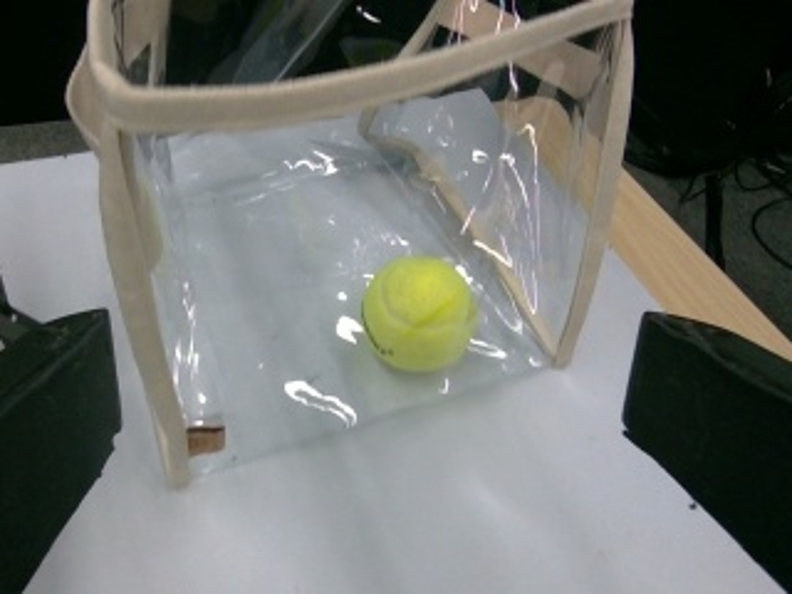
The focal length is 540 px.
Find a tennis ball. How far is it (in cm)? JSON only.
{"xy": [419, 305], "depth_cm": 28.4}
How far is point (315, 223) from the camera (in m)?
0.39
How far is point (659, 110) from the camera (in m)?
1.37
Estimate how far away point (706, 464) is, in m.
0.08
